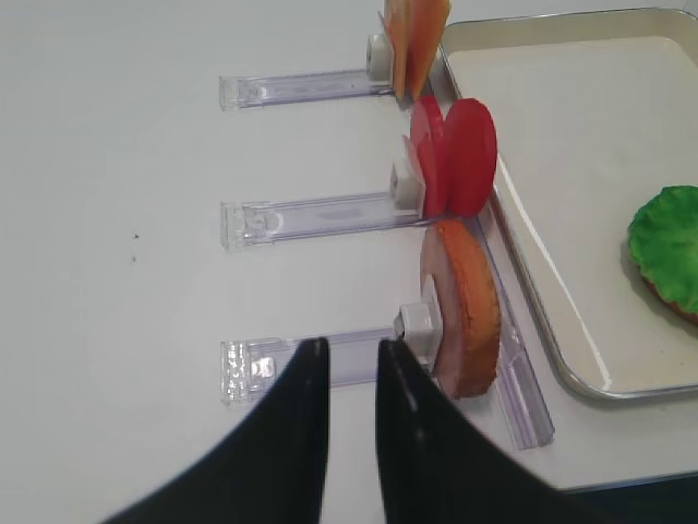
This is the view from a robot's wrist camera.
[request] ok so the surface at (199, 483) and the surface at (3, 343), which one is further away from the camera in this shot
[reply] The surface at (3, 343).
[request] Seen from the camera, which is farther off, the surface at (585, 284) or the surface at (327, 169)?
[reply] The surface at (327, 169).
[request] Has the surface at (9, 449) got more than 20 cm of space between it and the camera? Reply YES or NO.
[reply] YES.
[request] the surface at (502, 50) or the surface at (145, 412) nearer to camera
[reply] The surface at (145, 412).
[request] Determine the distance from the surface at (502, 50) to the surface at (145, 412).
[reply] Approx. 42.5 cm.
